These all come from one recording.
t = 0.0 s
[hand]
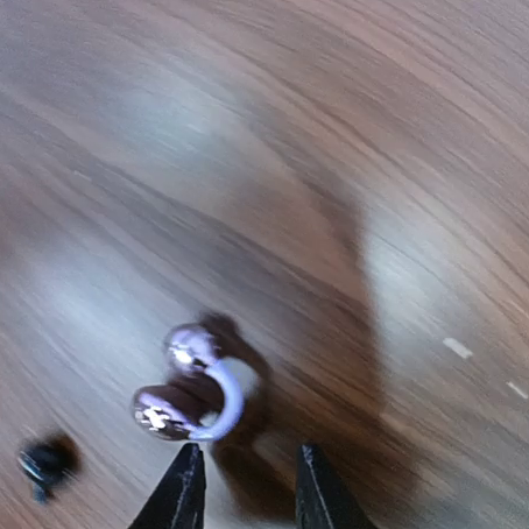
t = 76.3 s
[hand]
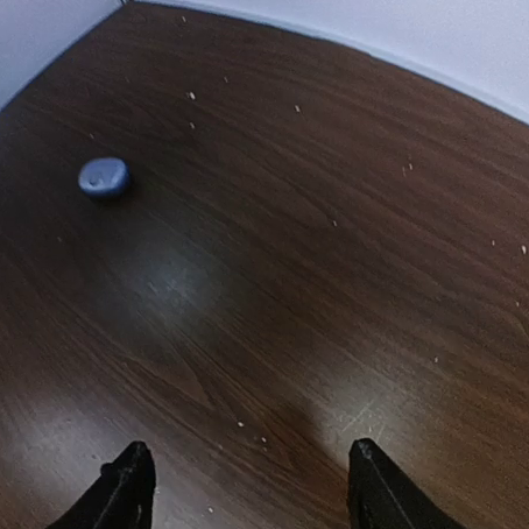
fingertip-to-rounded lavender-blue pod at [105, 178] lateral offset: 6 inches left
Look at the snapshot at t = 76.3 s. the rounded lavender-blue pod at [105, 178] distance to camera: 16 inches
